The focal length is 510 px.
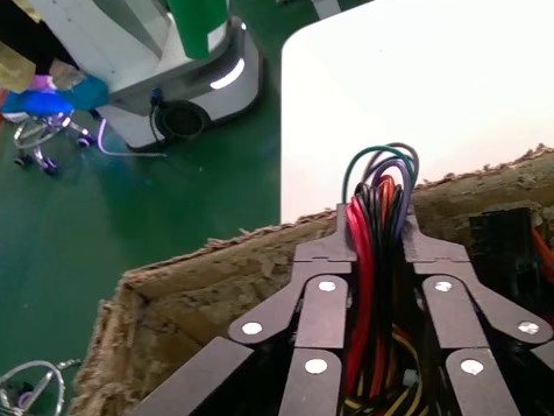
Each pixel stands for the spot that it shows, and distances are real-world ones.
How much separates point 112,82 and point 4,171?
105.0 centimetres

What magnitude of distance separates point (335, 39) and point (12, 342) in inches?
63.64

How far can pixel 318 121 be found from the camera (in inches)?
26.55

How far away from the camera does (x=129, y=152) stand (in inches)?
88.42

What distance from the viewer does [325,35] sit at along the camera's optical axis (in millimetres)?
799

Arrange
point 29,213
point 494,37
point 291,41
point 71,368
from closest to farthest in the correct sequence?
point 494,37 < point 291,41 < point 71,368 < point 29,213

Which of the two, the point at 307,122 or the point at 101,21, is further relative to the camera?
the point at 101,21

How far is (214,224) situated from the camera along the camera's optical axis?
1734mm

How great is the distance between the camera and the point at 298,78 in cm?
75.2

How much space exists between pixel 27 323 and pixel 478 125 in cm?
176.9

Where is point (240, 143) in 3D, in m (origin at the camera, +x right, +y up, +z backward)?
(-0.129, 0.239, -1.936)

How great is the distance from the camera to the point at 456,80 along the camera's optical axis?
0.612 m

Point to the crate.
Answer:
(193, 280)

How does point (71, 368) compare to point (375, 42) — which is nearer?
point (375, 42)

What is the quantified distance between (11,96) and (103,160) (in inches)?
18.92

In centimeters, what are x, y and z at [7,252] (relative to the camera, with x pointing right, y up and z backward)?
(-107.4, -17.9, -219.1)

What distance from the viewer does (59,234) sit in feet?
6.902

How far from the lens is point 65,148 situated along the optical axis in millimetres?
2511
